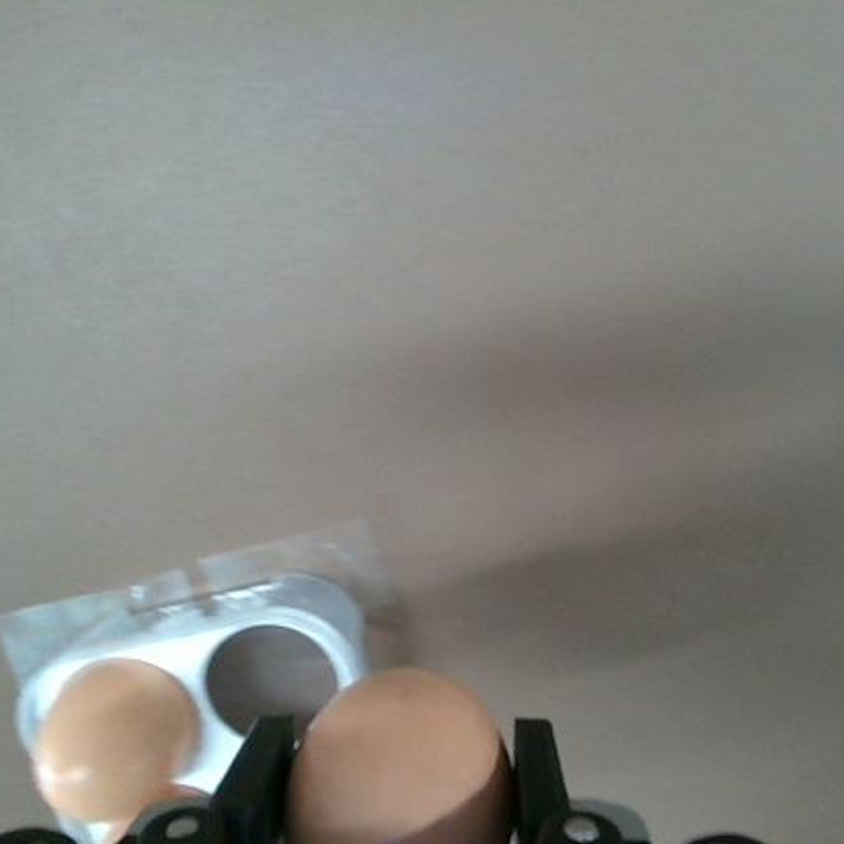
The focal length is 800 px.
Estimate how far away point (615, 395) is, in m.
0.25
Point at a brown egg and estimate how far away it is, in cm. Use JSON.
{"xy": [118, 736], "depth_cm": 22.3}
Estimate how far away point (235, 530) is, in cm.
25.6
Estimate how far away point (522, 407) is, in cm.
24.7
